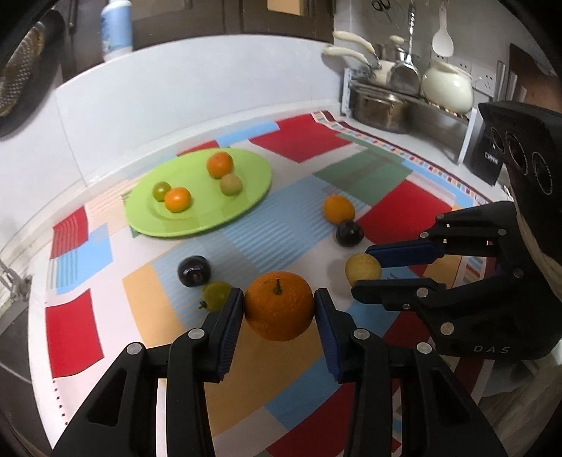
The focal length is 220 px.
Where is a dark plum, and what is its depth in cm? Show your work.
Pixel: (194, 271)
Edges: (191, 255), (197, 287)
Apparent span = √((197 - 191)² + (287 - 255)²) = 33 px
Physical span ≈ 2.7 cm
Depth = focal length × physical span / apparent span = 220 × 2.7 / 33 = 18.0 cm
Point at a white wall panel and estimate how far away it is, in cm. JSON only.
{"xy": [197, 98], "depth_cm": 33.1}
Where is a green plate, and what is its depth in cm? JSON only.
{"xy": [242, 206], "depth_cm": 23.6}
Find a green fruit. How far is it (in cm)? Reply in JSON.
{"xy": [216, 296], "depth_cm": 15.4}
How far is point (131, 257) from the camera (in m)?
0.208
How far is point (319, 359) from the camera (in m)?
0.139
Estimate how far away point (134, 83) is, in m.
0.231
